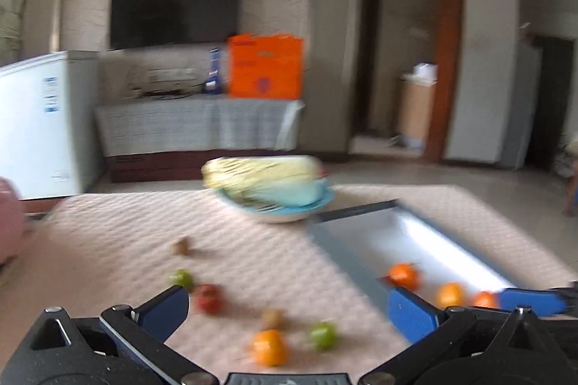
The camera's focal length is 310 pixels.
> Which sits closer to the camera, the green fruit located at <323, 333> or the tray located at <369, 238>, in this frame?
green fruit
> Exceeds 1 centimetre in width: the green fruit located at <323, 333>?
Yep.
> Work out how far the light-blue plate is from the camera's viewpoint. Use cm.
47
